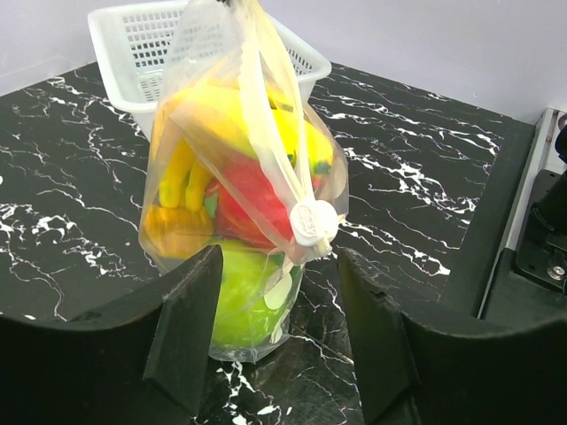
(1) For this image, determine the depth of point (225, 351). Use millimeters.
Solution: 264 millimeters.
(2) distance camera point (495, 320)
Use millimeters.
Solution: 313 millimeters.
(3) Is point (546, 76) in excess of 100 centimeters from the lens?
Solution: No.
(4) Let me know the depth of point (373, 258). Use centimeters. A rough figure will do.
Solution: 36 centimeters.
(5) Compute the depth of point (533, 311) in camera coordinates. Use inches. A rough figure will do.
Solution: 13 inches.
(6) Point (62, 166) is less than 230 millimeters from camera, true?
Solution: No.
